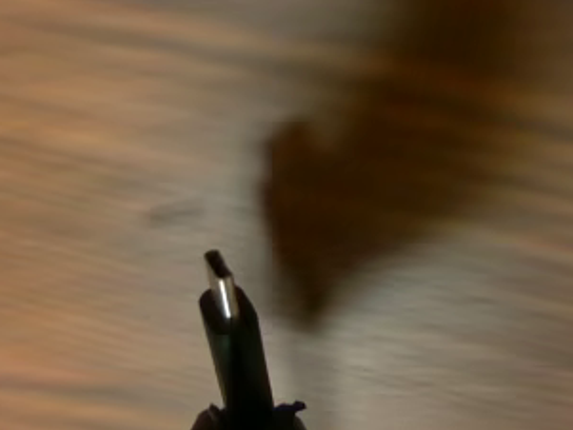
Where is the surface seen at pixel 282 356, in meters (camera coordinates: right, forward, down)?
(-0.001, 0.114, 0.026)

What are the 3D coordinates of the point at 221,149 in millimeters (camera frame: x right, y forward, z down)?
(-10, 93, -10)

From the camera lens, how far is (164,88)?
90 mm

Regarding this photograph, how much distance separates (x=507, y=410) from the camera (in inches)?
4.40

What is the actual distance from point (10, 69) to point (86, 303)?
46mm

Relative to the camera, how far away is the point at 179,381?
12.3 centimetres

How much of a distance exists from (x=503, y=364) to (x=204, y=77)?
69mm

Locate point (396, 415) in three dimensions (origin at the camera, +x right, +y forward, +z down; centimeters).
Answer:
(2.1, 11.8, 3.8)

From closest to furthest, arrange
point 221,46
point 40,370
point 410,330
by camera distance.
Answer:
point 221,46
point 410,330
point 40,370

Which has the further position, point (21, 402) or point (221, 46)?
point (21, 402)

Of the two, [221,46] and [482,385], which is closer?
[221,46]

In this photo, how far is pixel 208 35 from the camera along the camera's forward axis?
0.084 meters

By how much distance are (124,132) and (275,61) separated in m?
0.027

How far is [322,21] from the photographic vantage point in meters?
0.081

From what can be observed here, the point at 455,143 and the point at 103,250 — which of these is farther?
the point at 103,250

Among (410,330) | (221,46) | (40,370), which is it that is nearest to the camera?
(221,46)

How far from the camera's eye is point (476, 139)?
0.085m

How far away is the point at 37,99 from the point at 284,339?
0.059 metres

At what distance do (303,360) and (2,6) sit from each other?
0.077 m

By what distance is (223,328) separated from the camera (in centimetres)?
10.1

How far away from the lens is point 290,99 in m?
0.087

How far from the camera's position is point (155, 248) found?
0.347 ft
